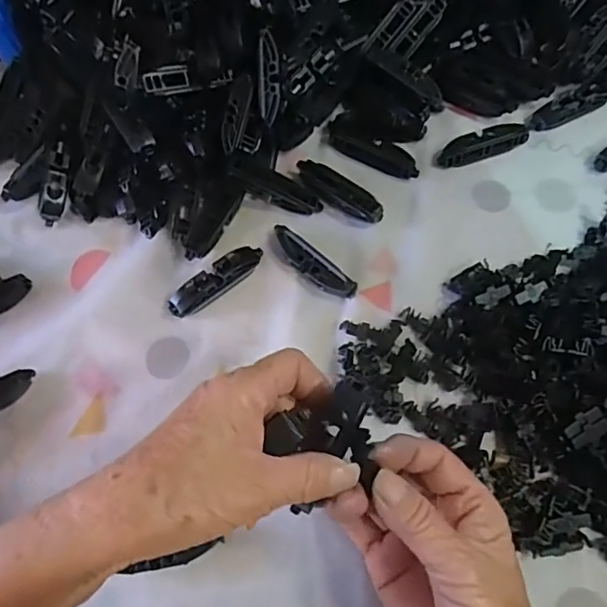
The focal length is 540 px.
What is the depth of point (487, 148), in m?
0.455
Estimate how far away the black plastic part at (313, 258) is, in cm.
41.6
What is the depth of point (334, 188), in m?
0.439
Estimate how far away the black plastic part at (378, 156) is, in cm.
46.2
